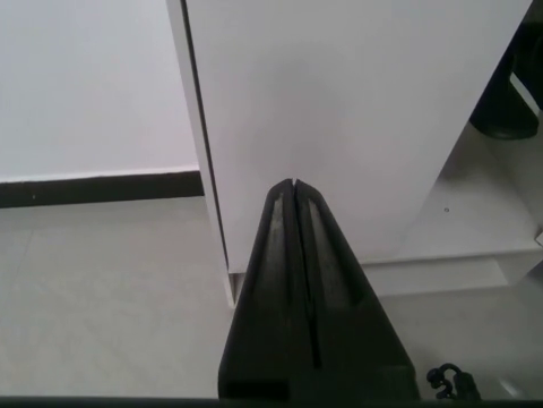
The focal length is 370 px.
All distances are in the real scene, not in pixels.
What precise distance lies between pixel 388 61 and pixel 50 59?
1.337 feet

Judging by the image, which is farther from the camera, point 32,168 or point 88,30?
point 32,168

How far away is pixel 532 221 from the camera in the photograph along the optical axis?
1.541 ft

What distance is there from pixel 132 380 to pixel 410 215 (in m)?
0.392

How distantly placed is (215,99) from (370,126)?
116 mm

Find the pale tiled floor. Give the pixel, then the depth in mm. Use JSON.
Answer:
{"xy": [51, 306], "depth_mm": 516}

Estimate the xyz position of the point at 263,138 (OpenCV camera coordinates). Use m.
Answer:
(-0.007, -0.048, 0.274)

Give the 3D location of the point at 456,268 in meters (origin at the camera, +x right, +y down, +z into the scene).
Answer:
(0.269, 0.094, 0.544)

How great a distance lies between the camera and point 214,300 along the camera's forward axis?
0.525m

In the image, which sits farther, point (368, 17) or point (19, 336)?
point (19, 336)

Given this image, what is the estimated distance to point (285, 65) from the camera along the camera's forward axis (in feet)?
0.760

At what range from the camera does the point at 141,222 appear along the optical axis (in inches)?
23.30

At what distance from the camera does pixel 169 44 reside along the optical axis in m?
0.439

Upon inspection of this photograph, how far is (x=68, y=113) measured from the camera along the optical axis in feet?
1.627

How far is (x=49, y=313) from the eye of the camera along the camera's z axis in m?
0.511

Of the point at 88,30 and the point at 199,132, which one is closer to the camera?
the point at 199,132

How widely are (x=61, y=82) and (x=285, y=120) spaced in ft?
1.164

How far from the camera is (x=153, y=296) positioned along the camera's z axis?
0.526 m
